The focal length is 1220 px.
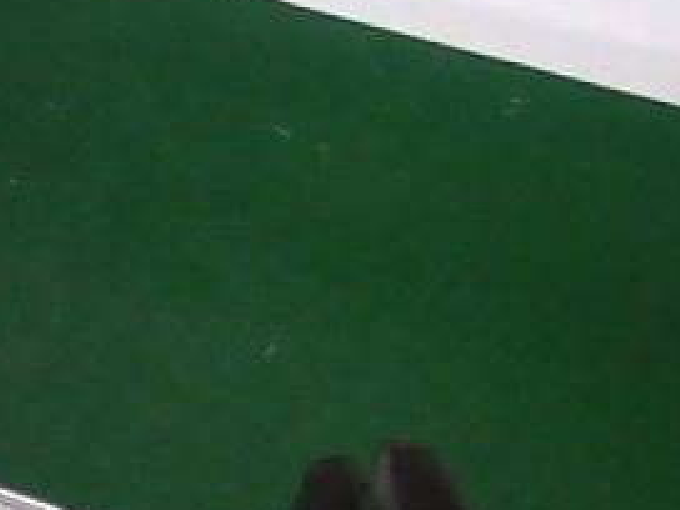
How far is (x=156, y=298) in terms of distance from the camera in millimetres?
297

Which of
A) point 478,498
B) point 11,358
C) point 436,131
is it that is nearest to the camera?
point 478,498

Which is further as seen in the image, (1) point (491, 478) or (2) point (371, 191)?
(2) point (371, 191)

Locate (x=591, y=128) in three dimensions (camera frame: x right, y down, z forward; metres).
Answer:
(0.065, -0.033, 0.314)

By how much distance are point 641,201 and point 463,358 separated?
0.204 ft

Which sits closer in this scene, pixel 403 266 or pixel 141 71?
pixel 403 266

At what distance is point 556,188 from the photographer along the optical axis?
30.6 centimetres

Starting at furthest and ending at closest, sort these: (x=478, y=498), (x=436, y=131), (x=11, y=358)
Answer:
(x=436, y=131) → (x=11, y=358) → (x=478, y=498)

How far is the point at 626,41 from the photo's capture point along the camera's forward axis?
16.14 inches

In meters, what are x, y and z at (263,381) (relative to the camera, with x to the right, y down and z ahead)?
(-0.018, 0.029, 0.286)

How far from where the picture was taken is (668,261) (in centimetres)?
29.5

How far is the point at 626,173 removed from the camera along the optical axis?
1.007 feet

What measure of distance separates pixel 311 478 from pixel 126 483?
0.173 meters

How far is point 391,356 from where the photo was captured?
0.941ft

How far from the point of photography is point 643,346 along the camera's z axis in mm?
285

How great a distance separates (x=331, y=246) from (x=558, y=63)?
14.4 centimetres

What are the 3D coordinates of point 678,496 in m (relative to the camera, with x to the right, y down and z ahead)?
(0.074, 0.053, 0.268)

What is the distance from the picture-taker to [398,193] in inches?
12.11

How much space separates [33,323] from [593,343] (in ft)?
0.436

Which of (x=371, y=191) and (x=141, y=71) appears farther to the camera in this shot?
(x=141, y=71)

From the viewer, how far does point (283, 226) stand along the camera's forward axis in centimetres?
30.5

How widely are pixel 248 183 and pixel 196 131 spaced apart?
22 millimetres

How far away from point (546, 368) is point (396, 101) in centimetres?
8.4
